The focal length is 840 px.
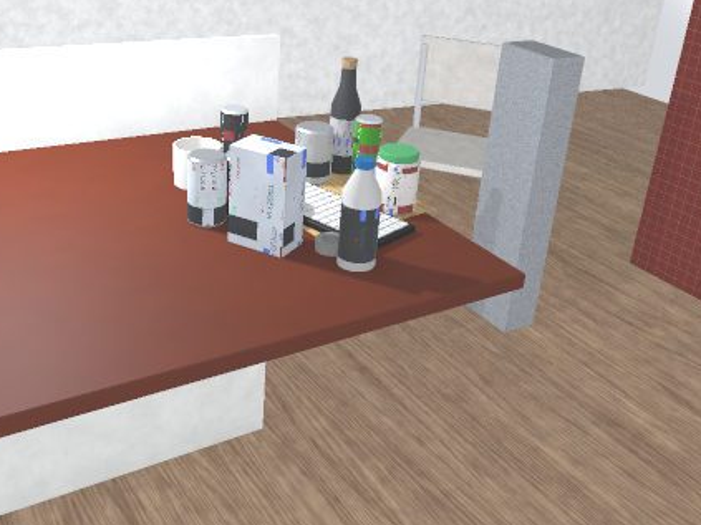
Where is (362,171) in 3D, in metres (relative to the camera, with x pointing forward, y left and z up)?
(1.262, -0.018, 0.139)

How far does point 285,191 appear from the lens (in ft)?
4.231

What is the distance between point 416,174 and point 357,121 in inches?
7.08

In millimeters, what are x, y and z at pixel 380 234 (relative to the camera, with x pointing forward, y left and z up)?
(1408, -50, 48)

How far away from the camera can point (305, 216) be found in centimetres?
145.7

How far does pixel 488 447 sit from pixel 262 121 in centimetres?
114.9

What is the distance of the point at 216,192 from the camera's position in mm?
1392

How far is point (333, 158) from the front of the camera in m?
1.675

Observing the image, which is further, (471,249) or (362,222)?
(471,249)

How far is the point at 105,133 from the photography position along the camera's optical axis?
1773 mm

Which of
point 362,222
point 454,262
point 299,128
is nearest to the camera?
point 362,222

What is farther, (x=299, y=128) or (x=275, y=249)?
(x=299, y=128)

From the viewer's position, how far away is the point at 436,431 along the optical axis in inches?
97.20

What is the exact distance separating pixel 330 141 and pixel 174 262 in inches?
17.47

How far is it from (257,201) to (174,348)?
12.57 inches

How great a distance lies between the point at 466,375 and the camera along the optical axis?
8.979ft

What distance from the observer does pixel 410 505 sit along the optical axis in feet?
7.190
